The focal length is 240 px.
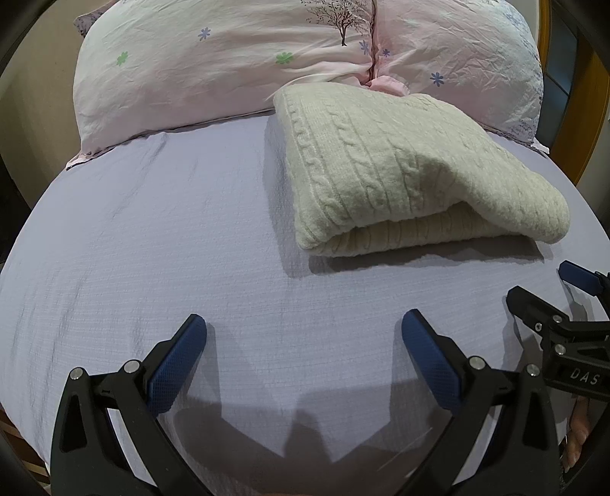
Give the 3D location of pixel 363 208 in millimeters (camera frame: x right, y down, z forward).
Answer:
(27, -21, 105)

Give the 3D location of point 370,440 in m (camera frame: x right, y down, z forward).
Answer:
(0.030, 0.085, 0.079)

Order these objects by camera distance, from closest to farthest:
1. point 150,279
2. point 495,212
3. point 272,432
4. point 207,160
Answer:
1. point 272,432
2. point 495,212
3. point 150,279
4. point 207,160

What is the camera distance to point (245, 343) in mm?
109

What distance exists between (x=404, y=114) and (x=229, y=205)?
14.6 cm

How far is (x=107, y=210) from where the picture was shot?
178 mm

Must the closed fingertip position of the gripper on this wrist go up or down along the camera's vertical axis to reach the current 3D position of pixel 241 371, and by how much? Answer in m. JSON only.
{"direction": "down", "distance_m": 0.022}

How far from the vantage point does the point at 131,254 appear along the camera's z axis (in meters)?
0.145

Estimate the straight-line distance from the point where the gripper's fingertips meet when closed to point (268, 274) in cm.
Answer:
3.1

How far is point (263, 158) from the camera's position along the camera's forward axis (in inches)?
8.05

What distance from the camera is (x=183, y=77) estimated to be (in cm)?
21.0

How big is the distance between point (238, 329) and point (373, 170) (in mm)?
102

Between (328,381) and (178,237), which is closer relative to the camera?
(328,381)

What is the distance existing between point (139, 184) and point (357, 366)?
25.7 centimetres

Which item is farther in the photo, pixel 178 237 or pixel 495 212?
pixel 178 237

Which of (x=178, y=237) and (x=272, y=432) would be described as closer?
(x=272, y=432)

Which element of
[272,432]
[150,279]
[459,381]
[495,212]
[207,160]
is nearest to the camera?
[459,381]

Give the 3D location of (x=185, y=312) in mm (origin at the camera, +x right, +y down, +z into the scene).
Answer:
(-67, 33, 119)

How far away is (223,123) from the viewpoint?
262 mm

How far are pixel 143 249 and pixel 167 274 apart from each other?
0.038 metres

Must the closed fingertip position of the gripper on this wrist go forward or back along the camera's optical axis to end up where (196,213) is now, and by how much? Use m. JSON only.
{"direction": "forward", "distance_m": 0.037}

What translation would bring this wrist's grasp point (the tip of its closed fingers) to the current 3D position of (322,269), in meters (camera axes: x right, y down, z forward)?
(0.011, -0.025, 0.006)

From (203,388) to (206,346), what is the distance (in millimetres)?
23

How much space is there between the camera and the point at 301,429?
3.30 inches

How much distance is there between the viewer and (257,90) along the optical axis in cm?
24.9

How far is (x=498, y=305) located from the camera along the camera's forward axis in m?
0.109

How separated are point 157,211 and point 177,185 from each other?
1.31 inches
